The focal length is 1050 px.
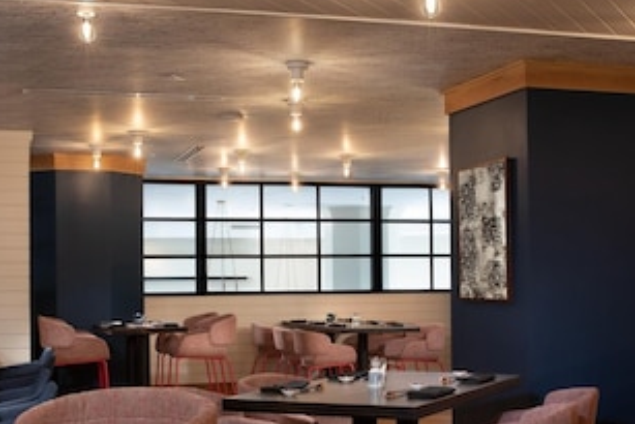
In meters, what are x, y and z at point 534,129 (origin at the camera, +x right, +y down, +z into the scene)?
(1.38, -0.52, 6.70)

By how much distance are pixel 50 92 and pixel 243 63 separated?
6.01 ft

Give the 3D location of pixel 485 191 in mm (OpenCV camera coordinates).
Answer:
(1132, -137, 7086)

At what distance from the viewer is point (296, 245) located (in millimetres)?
13876

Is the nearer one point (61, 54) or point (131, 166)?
point (61, 54)

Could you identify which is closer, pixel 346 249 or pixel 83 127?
pixel 83 127

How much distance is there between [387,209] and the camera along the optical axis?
1420 centimetres

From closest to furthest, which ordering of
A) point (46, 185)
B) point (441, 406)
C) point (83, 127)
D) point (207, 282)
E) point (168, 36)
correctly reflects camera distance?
point (441, 406) → point (168, 36) → point (83, 127) → point (46, 185) → point (207, 282)

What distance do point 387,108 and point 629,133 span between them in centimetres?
216

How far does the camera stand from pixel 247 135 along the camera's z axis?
990 centimetres

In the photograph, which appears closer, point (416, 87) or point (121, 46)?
point (121, 46)

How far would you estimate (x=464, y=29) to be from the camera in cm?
579

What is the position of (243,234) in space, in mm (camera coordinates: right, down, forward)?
(-973, 302, 13683)

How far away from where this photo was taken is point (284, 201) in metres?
13.9

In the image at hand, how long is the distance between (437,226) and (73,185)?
17.1 feet

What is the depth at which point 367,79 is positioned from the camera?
725 cm

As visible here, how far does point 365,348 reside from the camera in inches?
427

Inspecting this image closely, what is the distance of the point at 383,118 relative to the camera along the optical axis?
29.5 feet

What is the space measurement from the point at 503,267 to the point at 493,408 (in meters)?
0.93

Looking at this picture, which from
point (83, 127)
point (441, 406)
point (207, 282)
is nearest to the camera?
point (441, 406)

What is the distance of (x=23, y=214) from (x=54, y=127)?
0.83 m

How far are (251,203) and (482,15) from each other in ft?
28.2

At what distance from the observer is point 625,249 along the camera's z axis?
6887 millimetres
